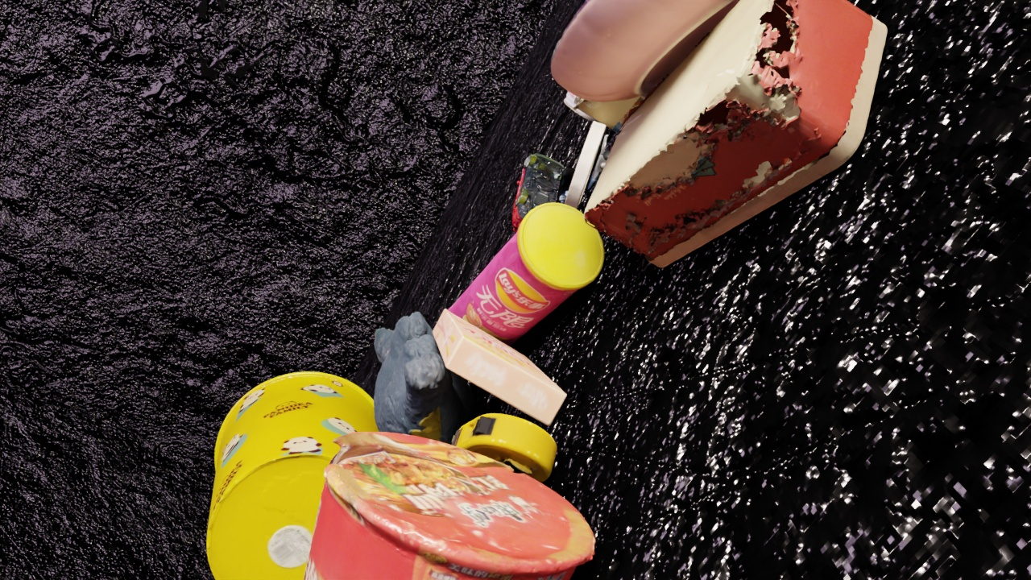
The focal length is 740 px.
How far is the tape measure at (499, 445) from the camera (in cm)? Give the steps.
Edge pixels: (462, 425), (554, 465)
Real size ≈ 6.2 cm
Size in pixels = √((554 − 462)² + (465 − 425)²) = 100 px
Depth = focal length × real size / size in pixels = 740 × 6.2 / 100 = 45.9 cm
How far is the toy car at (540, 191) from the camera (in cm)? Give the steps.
Edge pixels: (532, 153), (513, 231)
Real size ≈ 8.8 cm
Size in pixels = √((532 − 513)² + (231 − 153)²) = 80 px
Depth = focal length × real size / size in pixels = 740 × 8.8 / 80 = 81.4 cm
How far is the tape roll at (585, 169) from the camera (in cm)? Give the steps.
Edge pixels: (601, 123), (569, 205)
Real size ≈ 8.4 cm
Size in pixels = √((601 − 569)² + (205 − 123)²) = 88 px
Depth = focal length × real size / size in pixels = 740 × 8.4 / 88 = 70.6 cm
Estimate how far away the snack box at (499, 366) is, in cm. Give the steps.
Edge pixels: (432, 331), (561, 406)
Real size ≈ 11.4 cm
Size in pixels = √((561 − 432)² + (406 − 331)²) = 149 px
Depth = focal length × real size / size in pixels = 740 × 11.4 / 149 = 56.6 cm
